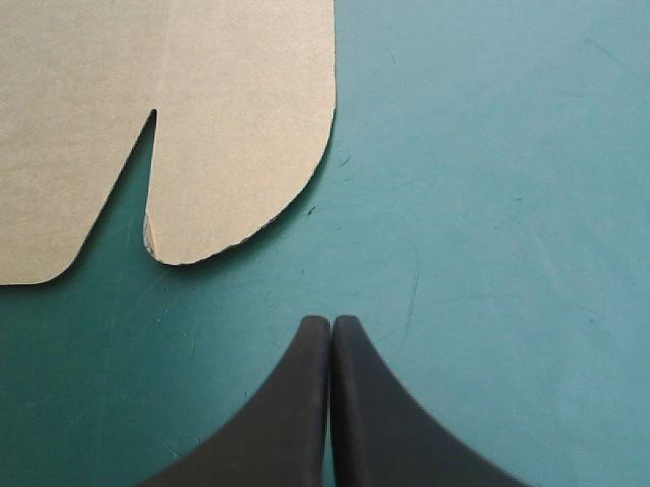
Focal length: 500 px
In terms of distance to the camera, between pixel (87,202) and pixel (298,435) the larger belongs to pixel (87,202).
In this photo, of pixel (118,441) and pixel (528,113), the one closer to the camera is pixel (118,441).
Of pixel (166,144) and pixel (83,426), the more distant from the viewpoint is pixel (166,144).
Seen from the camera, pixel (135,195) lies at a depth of 0.260 m.
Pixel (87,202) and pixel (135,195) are 0.024 m apart.
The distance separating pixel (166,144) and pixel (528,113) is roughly 0.193 m.
